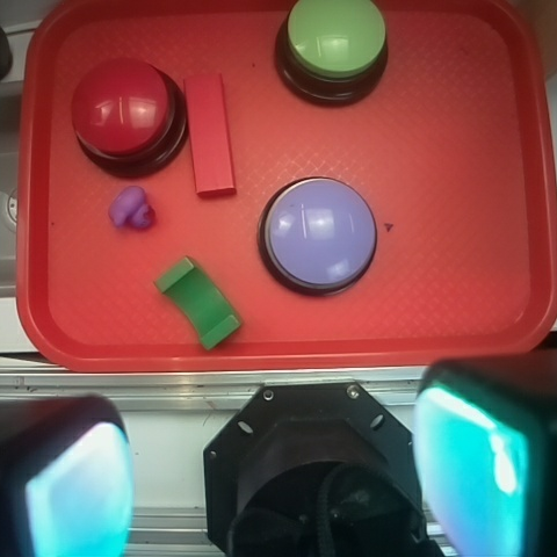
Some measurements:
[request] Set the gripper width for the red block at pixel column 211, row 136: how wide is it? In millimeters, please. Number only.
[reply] 30
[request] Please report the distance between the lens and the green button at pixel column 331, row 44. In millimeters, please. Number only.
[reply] 267
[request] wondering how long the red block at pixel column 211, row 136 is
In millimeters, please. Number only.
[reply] 93
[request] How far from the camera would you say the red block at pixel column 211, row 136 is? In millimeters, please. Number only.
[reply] 284
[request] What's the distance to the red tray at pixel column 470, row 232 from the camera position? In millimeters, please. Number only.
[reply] 297
